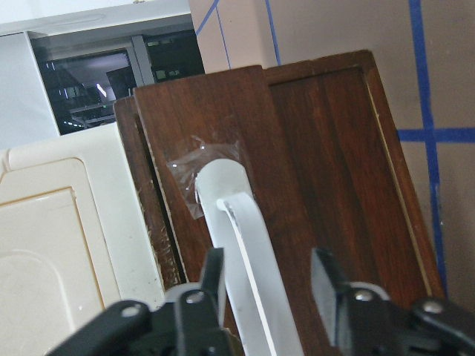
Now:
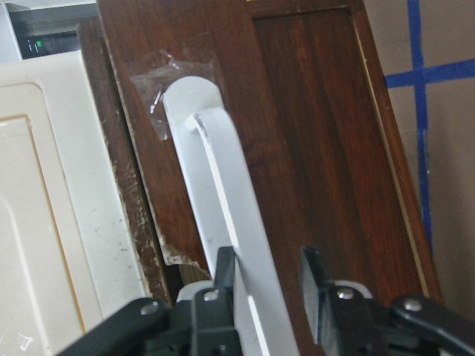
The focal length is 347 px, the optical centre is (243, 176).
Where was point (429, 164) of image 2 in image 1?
[442, 216]
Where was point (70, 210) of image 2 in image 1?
[111, 272]
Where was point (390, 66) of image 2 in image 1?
[401, 122]
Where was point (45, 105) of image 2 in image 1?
[87, 177]
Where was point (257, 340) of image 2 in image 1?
out of view
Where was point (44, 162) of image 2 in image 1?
[86, 229]
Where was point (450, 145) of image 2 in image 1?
[461, 201]
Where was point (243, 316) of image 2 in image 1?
out of view
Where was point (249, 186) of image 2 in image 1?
[276, 268]
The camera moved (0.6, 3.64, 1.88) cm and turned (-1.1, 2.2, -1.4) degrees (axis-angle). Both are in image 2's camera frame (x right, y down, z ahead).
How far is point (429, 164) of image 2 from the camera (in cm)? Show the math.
Same point in image 1: (442, 216)
Lens distortion: small
Without the rotation = (442, 216) rotated by (1.1, -2.2, 1.4) degrees = (423, 213)
Shift in y = 213 - 164 = 49 px
Pixels from centre = 213 - 176 = 37 px
Depth = (focal length × move down - pixels from centre × move ahead) / shift = (347 × 3.64 - 37 × 1.88) / 49 = (1263.08 - 69.56) / 49 = 1193.52 / 49 = 24.4 cm
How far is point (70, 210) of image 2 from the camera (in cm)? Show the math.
Same point in image 1: (111, 272)
Lens distortion: small
Without the rotation = (111, 272) rotated by (1.1, -2.2, 1.4) degrees = (94, 263)
Shift in y = 263 - 210 = 53 px
Pixels from centre = 263 - 176 = 87 px
Depth = (focal length × move down - pixels from centre × move ahead) / shift = (347 × 3.64 - 87 × 1.88) / 53 = (1263.08 - 163.56) / 53 = 1099.52 / 53 = 20.7 cm
